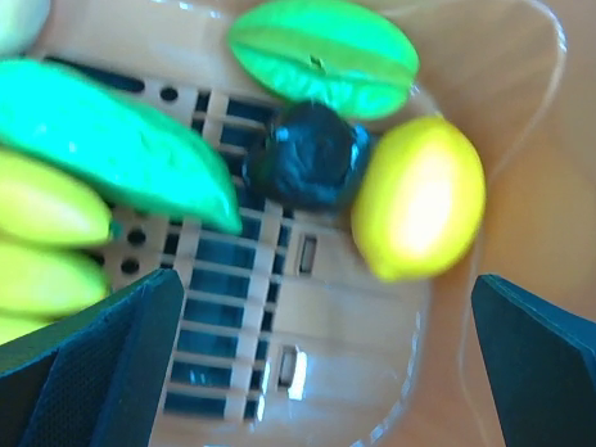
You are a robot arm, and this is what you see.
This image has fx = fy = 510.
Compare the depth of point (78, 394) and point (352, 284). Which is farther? Point (352, 284) is further.
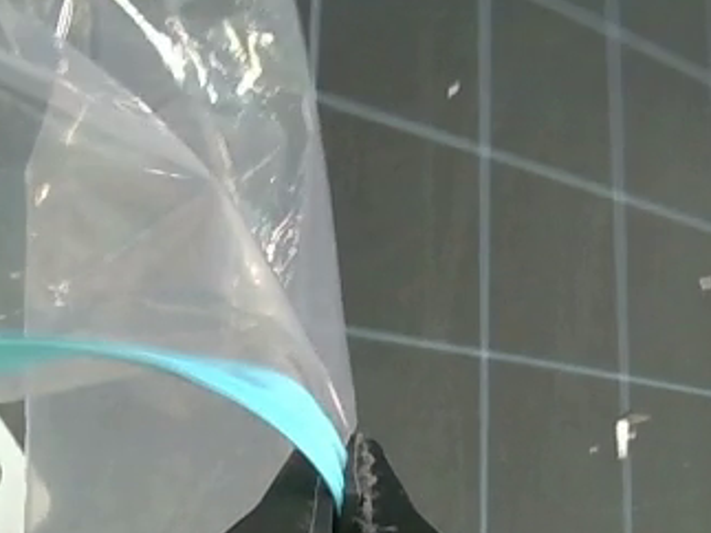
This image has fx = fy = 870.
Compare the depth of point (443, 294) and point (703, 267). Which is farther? Point (703, 267) is further.
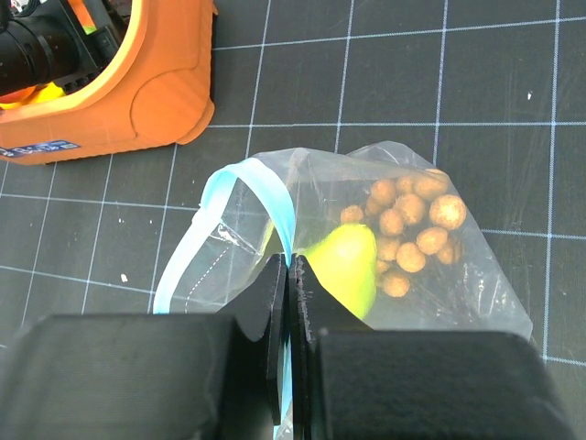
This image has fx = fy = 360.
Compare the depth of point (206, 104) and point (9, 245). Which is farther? Point (9, 245) is further.
